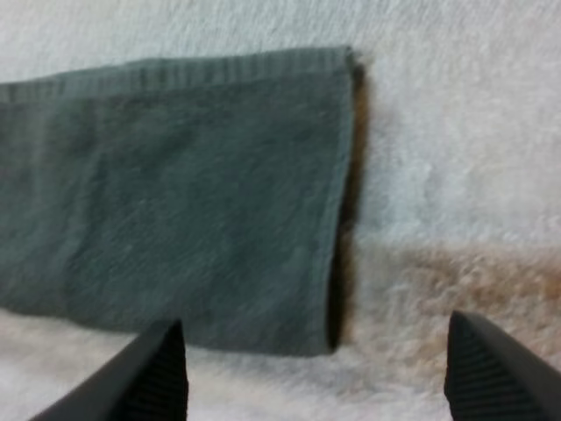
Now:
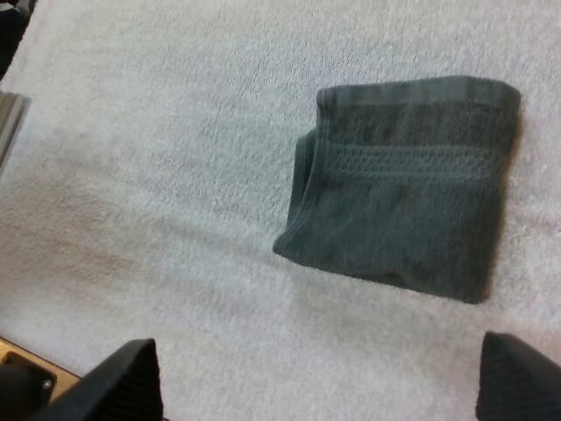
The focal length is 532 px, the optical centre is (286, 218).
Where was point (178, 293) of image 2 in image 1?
out of view
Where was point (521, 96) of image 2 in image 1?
[361, 73]
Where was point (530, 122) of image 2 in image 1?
[381, 113]
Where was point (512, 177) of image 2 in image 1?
[369, 205]
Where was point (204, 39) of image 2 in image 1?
out of view
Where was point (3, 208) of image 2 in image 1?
out of view
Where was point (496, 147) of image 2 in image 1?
[339, 162]
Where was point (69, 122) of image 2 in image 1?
out of view
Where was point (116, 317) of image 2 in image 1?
out of view
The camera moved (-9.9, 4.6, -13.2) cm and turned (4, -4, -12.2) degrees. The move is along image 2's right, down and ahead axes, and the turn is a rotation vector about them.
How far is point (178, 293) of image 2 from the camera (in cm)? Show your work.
Match in image 1: out of view, so can't triangulate
Depth by eye: about 46.4 cm
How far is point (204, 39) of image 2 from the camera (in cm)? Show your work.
Match in image 1: out of view, so can't triangulate
Depth by eye: about 53.0 cm
